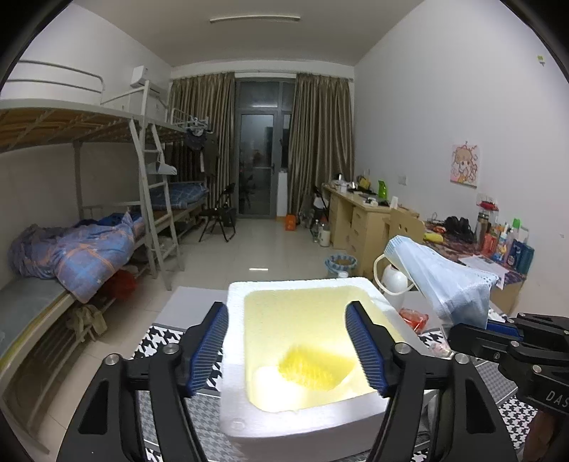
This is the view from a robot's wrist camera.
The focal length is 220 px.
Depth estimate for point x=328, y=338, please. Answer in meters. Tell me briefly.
Its depth is about 0.26 meters.

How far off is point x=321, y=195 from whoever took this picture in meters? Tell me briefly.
Estimated at 3.35 meters.

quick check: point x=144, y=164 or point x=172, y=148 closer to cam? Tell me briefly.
It looks like point x=144, y=164 is nearer.

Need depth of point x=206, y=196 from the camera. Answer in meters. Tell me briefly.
Approximately 3.41 meters.

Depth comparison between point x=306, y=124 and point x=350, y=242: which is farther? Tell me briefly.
Point x=306, y=124, by depth.

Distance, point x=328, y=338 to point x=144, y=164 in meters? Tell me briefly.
Somewhere around 1.73 meters.

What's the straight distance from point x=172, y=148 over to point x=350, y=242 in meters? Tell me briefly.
It comes to 3.38 meters.

